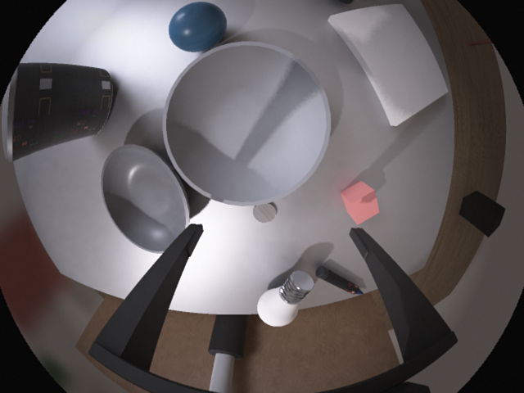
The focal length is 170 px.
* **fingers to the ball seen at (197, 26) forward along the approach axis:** 7 millimetres
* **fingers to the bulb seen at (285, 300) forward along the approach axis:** 5 millimetres
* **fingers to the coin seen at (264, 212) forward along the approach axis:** 38 millimetres
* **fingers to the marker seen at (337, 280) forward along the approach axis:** 26 millimetres
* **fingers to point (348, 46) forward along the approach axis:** 41 millimetres
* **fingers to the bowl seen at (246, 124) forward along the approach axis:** 37 millimetres
